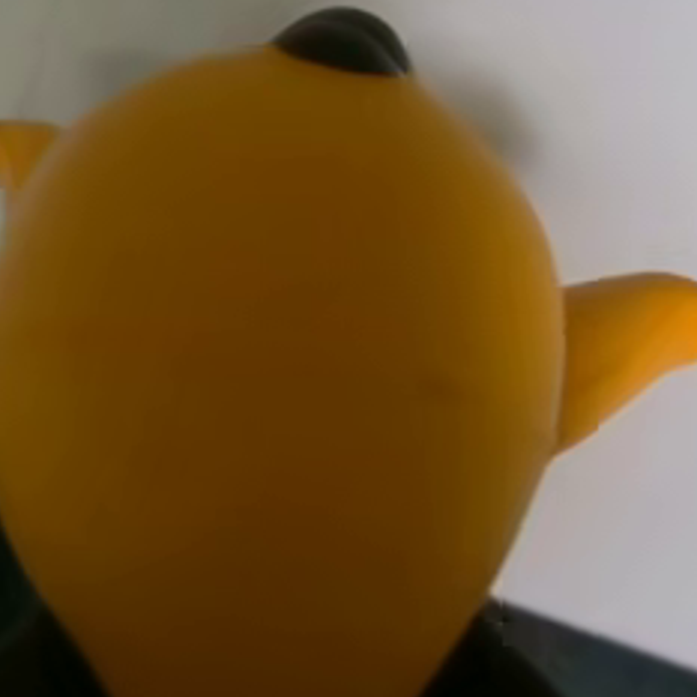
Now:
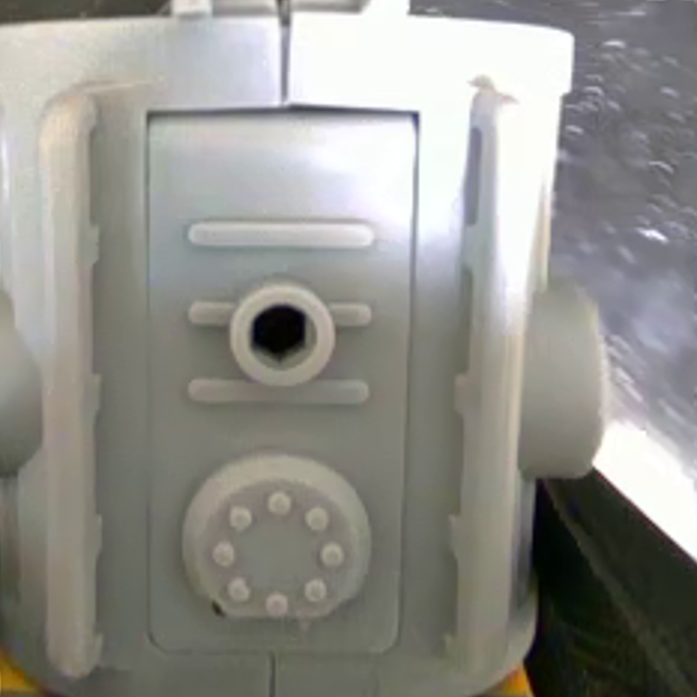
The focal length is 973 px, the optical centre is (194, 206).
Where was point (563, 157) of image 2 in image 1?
out of view
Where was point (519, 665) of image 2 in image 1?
on the gripper
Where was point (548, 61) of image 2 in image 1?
out of view
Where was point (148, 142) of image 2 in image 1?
out of view
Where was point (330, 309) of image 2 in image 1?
out of view
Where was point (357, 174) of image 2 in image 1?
out of view
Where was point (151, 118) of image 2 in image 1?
out of view
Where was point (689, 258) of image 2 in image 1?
out of view
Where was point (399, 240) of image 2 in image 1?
out of view
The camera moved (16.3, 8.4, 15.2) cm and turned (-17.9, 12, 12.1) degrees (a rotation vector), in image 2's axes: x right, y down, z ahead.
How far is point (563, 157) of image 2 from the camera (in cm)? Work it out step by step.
In image 1: out of view, so can't triangulate
Depth by eye ≈ 14.6 cm
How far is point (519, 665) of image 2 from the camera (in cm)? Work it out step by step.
In image 1: it moves with the camera, so can't triangulate
Depth by eye ≈ 6.5 cm
